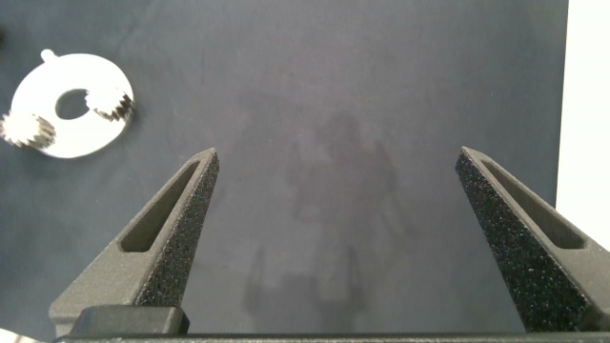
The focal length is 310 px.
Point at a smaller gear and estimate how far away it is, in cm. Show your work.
Position in the image: (26, 130)
Edges: (25, 145), (29, 115)
Span in pixels = sqrt((29 - 25)**2 + (145 - 115)**2) = 30 px
Real span ~ 3.4 cm
Distance = focal length * real span / span in pixels = 310 * 3.4 / 30 = 35.1 cm
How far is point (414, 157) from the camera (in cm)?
40.2
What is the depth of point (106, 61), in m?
0.411
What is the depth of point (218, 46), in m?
0.433
